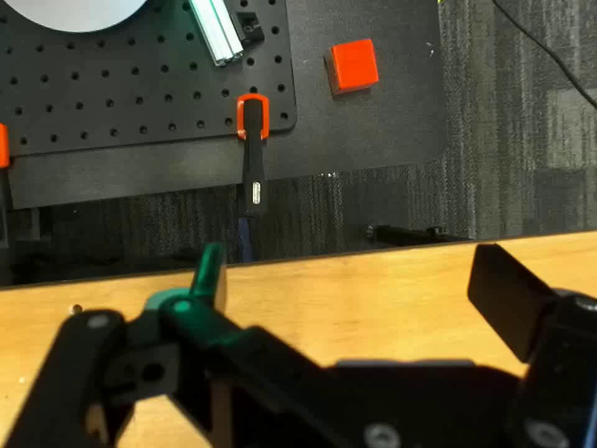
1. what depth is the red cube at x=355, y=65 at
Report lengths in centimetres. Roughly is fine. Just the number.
42
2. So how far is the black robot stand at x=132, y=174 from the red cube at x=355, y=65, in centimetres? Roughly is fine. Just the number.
23
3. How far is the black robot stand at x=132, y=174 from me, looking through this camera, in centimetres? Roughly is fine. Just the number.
41
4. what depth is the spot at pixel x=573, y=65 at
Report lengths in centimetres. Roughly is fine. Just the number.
131
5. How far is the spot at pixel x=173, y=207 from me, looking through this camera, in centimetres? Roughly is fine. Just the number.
118
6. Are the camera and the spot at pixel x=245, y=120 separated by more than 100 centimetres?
no
